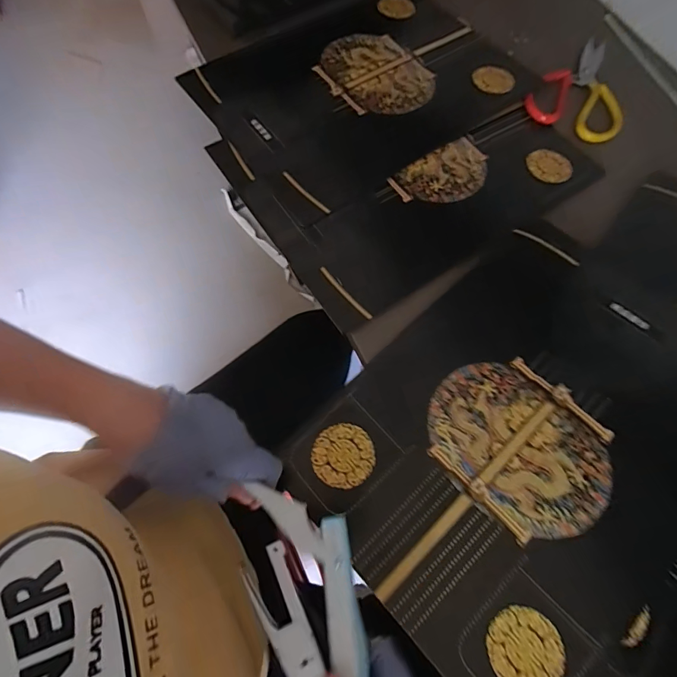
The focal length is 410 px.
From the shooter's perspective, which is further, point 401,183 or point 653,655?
point 401,183

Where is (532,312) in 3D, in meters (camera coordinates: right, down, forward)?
(0.196, -0.027, 0.417)

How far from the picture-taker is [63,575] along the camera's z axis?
18.2cm

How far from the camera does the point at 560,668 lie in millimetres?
299

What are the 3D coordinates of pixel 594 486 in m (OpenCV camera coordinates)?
(0.214, 0.124, 0.344)

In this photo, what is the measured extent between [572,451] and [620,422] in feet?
0.174

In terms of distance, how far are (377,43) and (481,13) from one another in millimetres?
185

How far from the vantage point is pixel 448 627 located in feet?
1.038

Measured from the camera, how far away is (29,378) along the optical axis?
311 mm

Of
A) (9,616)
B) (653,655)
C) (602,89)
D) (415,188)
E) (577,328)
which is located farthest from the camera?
(602,89)

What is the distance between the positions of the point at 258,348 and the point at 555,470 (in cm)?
38.5

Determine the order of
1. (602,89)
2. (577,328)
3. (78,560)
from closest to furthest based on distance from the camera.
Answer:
(78,560) → (577,328) → (602,89)

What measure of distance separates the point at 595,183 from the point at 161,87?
1.357 meters

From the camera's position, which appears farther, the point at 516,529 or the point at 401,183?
the point at 401,183

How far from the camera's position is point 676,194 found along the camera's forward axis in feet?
1.578

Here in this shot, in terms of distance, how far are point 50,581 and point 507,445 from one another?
12.96 inches

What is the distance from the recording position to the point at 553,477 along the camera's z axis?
0.349 m

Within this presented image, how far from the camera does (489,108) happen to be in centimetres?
52.2

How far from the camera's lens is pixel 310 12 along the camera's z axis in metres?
0.579

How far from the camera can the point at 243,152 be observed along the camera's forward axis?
0.487 metres

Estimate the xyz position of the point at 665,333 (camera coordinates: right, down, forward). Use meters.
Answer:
(0.315, -0.005, 0.397)

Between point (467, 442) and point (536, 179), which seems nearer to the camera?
point (467, 442)

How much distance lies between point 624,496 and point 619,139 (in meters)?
0.434
